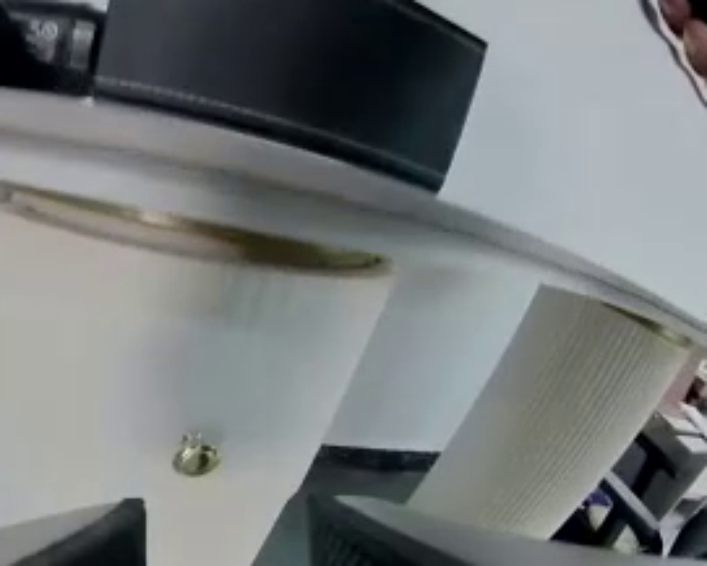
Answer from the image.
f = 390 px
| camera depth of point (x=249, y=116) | 18 centimeters |
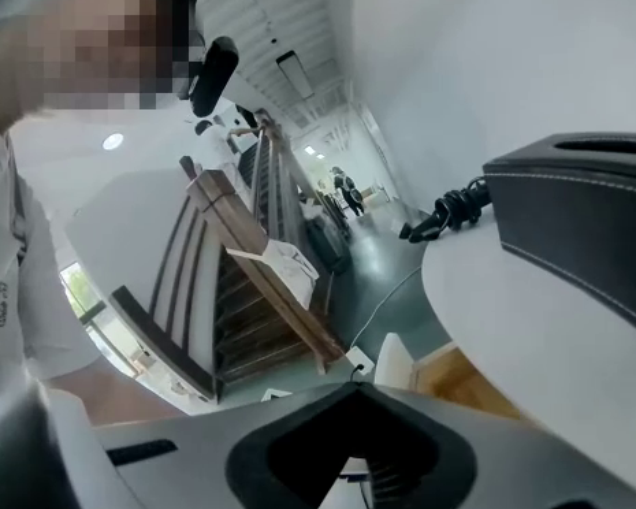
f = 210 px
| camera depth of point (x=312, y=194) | 283 centimeters |
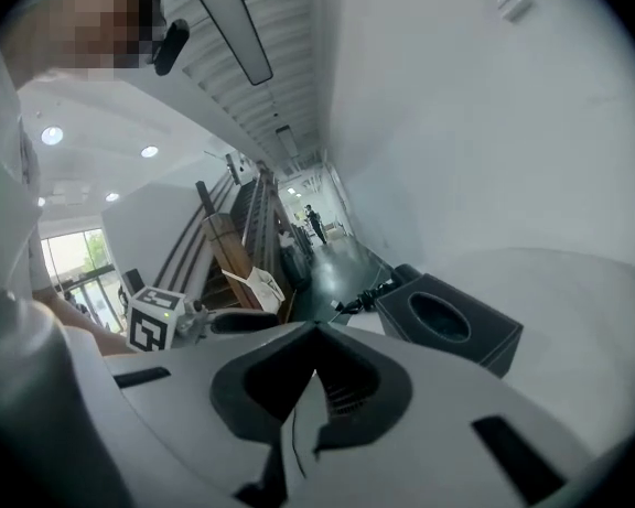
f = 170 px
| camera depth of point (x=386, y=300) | 28 centimeters |
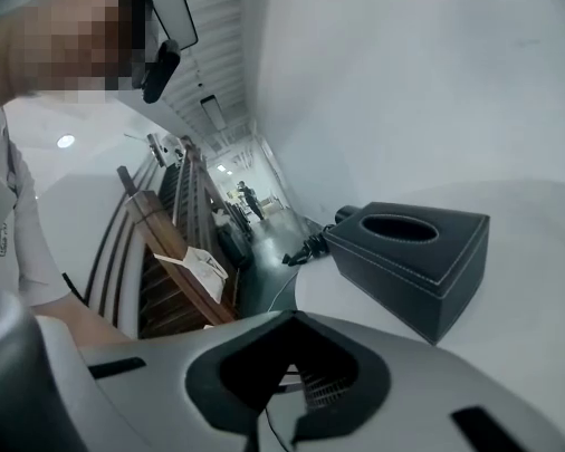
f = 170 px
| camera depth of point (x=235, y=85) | 214 centimeters |
